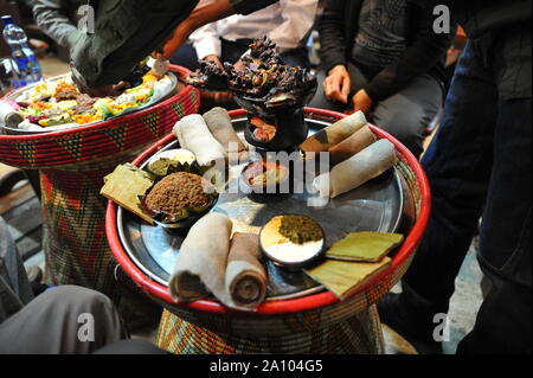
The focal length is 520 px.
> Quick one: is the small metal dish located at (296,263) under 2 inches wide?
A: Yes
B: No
B
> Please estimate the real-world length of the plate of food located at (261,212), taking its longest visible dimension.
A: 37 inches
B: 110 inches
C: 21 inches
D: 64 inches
C
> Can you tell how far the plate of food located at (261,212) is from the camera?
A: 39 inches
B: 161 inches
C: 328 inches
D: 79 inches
A
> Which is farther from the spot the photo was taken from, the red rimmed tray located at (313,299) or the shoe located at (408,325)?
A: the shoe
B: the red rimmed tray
A
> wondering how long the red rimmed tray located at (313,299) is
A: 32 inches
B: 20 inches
B
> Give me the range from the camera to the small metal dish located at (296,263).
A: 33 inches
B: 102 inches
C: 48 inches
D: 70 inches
A
